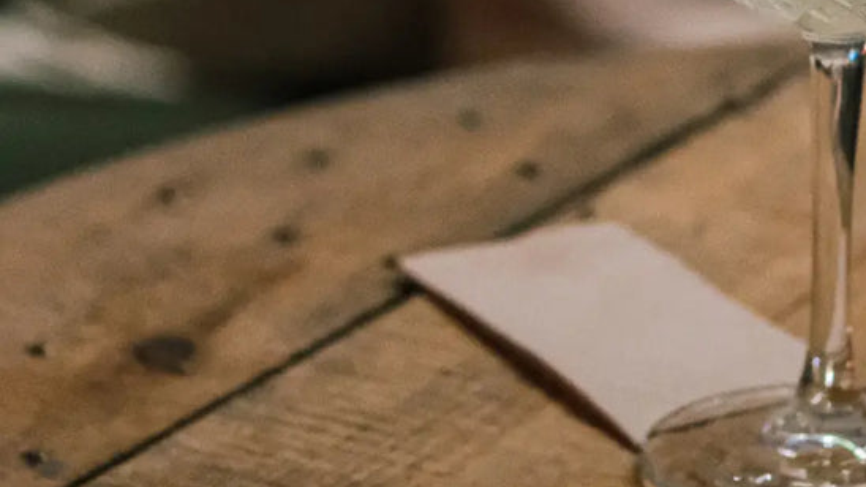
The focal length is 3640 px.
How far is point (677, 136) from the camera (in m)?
1.001
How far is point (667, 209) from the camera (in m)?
0.950
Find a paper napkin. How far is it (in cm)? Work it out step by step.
Position in the image: (610, 318)
Endpoints: (405, 255), (795, 377)
Apparent size = √((795 − 405)² + (377 − 255)²) = 409 px
Real size ≈ 9.8 cm
Depth = focal length × real size / apparent size = 3640 × 9.8 / 409 = 87.2 cm
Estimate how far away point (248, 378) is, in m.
0.847
